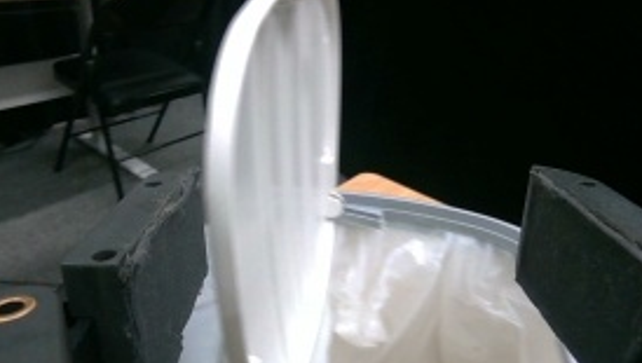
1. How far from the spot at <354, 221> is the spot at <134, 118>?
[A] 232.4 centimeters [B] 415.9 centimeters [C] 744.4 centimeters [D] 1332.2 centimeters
[A]
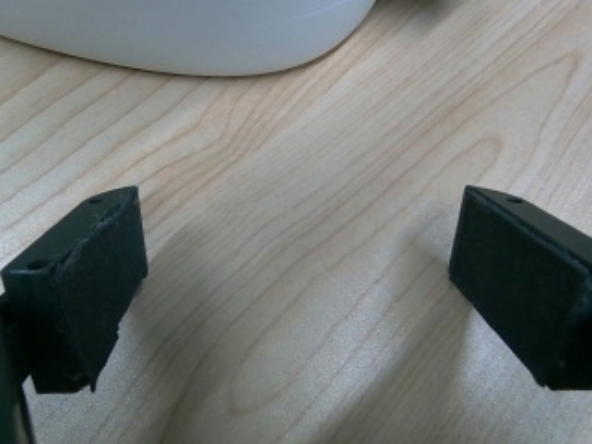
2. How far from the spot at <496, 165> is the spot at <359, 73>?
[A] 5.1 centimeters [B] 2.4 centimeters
[A]
